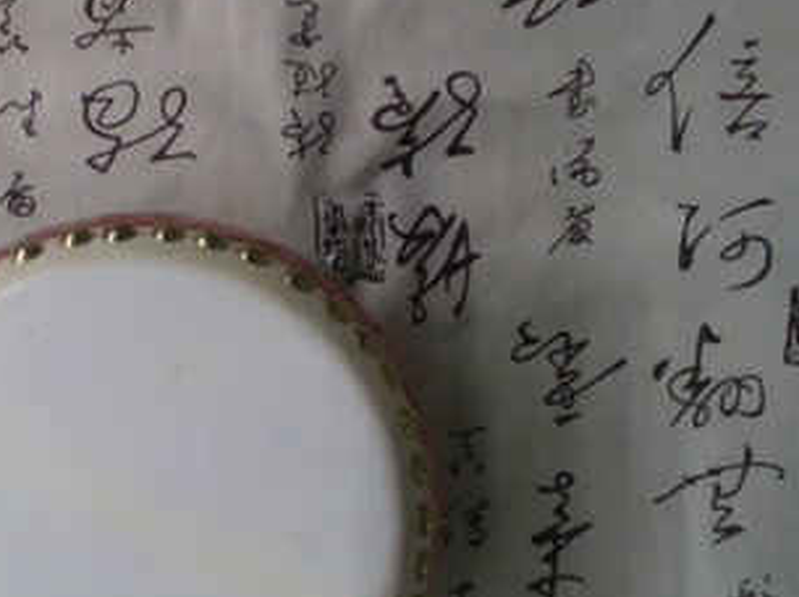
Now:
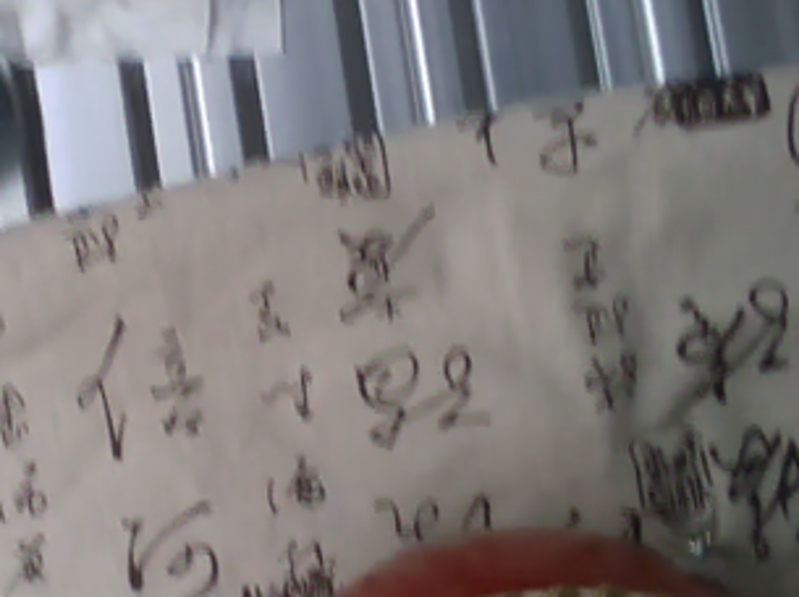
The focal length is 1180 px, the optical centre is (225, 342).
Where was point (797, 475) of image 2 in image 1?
[464, 254]
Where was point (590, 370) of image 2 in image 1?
[289, 120]
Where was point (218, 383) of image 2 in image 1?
out of view
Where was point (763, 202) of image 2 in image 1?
out of view
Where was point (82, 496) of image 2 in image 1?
out of view
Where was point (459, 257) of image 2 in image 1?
[190, 2]
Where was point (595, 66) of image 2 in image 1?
out of view
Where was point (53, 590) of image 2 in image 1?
out of view
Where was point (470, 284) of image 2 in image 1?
[196, 28]
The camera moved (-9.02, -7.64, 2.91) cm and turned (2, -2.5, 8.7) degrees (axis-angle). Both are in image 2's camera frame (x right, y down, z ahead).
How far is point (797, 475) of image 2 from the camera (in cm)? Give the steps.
Same point in image 1: (464, 254)
Lens distortion: small
Without the rotation = (464, 254) rotated by (-2, 2.5, -8.7) degrees = (504, 255)
Parallax in x = 504 - 797 = -293 px
Pixels from centre = 504 - 225 = 279 px
Depth = (focal length * move right - pixels from centre * move ahead) / parallax = (1180 * (-9.02) - 279 * 2.91) / (-293) = (-10643.6 - 811.89) / (-293) = -11455.49 / (-293) = 39.1 cm
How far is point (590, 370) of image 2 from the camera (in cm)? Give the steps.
Same point in image 1: (289, 120)
Lens distortion: small
Without the rotation = (289, 120) rotated by (-2, 2.5, -8.7) degrees = (309, 151)
Parallax in x = 309 - 590 = -281 px
Pixels from centre = 309 - 225 = 84 px
Depth = (focal length * move right - pixels from centre * move ahead) / parallax = (1180 * (-9.02) - 84 * 2.91) / (-281) = (-10643.6 - 244.44) / (-281) = -10888.04 / (-281) = 38.7 cm
